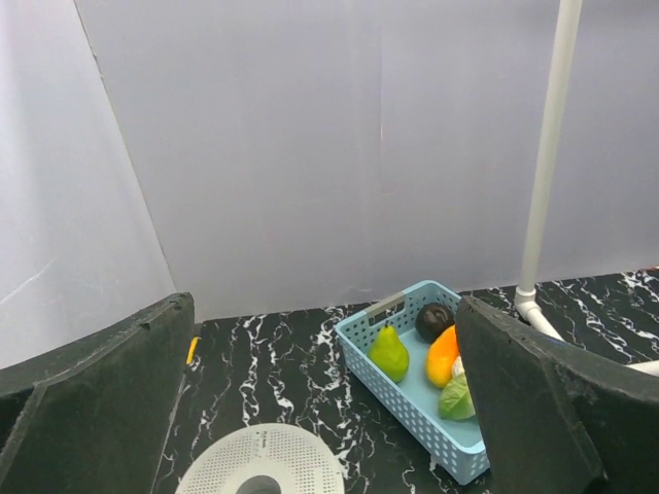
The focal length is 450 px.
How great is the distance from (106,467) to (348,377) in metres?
0.662

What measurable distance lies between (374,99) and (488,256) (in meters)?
0.380

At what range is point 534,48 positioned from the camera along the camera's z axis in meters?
0.681

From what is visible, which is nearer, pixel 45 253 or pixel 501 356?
pixel 501 356

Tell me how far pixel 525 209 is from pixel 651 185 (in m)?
0.232

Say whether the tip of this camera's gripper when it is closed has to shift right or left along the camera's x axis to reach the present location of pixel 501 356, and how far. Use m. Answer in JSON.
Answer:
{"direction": "right", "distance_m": 0.045}

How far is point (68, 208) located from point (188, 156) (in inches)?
9.36

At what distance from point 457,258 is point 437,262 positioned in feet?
0.132

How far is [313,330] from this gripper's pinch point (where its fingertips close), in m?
0.702

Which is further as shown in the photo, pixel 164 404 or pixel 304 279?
pixel 304 279

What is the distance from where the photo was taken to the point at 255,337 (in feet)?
2.754

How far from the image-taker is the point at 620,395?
0.221 feet

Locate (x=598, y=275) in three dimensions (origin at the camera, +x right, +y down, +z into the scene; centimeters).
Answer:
(53.7, 5.7, 88.0)

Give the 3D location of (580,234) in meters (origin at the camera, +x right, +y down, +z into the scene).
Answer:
(0.481, -0.025, 0.847)

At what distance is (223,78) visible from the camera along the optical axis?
684mm

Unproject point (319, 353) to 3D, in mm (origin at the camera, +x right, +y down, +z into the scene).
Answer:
(-17, 188, 783)

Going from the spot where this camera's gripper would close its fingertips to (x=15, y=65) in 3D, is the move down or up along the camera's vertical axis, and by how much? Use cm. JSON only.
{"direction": "up", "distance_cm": 21.7}

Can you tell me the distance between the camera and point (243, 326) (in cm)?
87.3

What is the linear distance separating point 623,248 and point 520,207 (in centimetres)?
24.8

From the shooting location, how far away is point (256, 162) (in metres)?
0.749

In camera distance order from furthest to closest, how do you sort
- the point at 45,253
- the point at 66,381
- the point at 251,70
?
the point at 251,70 → the point at 45,253 → the point at 66,381

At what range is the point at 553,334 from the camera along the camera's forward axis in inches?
28.48

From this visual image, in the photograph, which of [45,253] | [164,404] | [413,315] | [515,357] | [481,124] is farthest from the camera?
[413,315]

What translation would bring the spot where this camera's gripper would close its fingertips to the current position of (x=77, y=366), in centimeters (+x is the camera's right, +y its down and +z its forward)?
(-4.6, 0.4, -6.5)

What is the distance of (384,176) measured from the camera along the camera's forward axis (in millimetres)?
771

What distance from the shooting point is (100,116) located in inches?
25.68

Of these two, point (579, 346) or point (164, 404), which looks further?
point (579, 346)
